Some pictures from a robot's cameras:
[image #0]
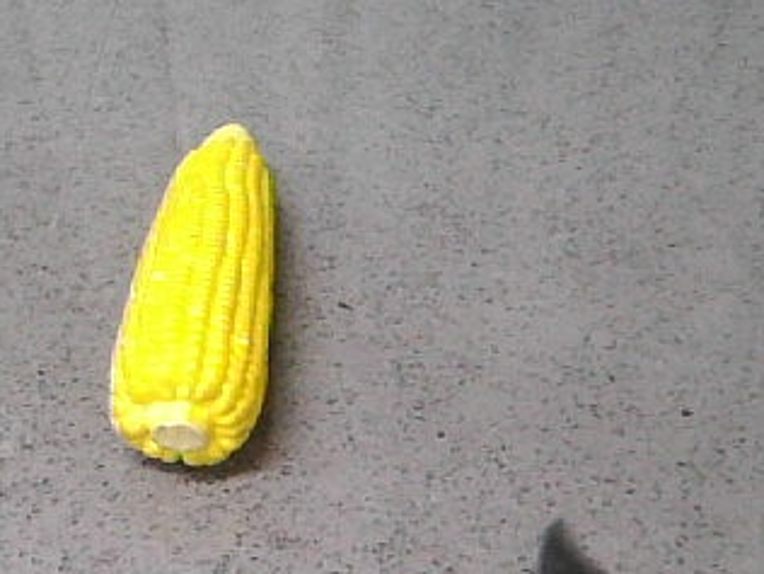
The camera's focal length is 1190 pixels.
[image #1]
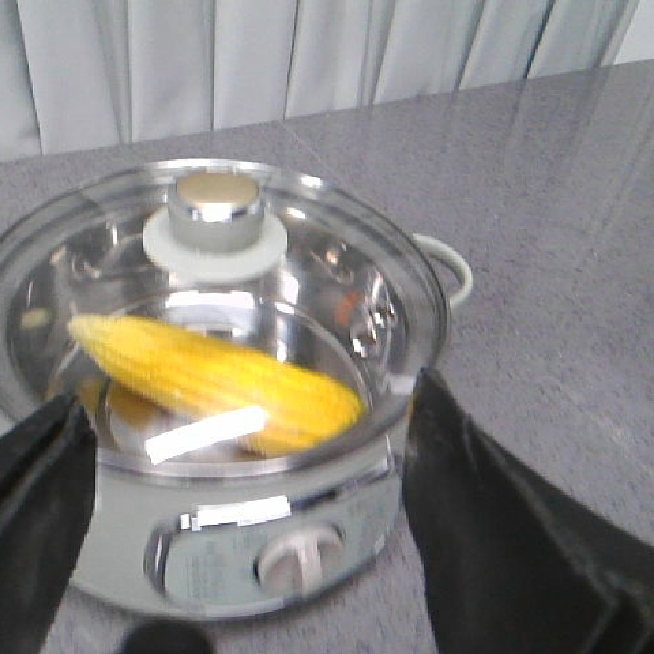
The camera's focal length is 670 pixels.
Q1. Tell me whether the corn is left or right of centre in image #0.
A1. Left.

